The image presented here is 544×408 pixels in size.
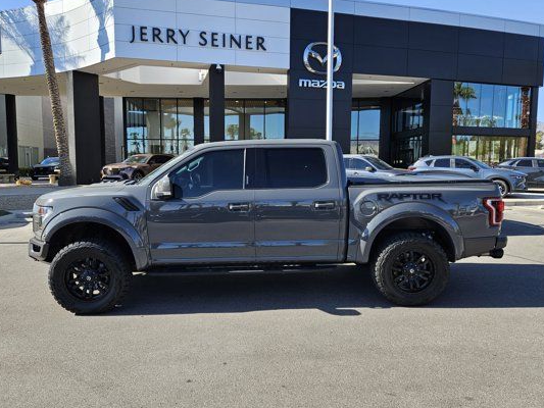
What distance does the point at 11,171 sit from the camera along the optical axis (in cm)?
2982

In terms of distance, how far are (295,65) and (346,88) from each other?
3135mm

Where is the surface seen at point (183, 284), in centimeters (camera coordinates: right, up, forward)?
(-126, -114, 589)

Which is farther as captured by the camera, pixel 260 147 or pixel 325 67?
pixel 325 67

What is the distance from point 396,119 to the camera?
31883 millimetres

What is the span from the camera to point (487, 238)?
16.5 ft

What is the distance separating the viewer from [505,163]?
61.3ft

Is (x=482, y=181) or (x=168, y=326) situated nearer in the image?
(x=168, y=326)

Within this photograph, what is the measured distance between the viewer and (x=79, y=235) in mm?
4959

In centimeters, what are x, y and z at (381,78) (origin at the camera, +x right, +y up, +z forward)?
(638, 738, 2431)

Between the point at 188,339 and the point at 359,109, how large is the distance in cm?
3098

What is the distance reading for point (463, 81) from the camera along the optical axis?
25.3 metres

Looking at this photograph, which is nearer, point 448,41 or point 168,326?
point 168,326

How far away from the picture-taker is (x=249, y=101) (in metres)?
32.1

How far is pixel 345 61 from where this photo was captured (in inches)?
890

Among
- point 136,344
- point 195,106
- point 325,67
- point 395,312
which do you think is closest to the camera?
point 136,344

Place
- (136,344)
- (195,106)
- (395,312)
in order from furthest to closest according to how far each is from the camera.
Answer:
1. (195,106)
2. (395,312)
3. (136,344)

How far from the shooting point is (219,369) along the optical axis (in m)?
3.47

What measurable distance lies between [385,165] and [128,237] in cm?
1056

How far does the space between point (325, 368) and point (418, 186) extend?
8.64 feet

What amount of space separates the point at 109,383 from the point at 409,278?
3.38m

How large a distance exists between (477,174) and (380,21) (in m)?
11.5

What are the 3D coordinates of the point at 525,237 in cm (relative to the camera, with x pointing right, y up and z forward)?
(555, -72, 924)
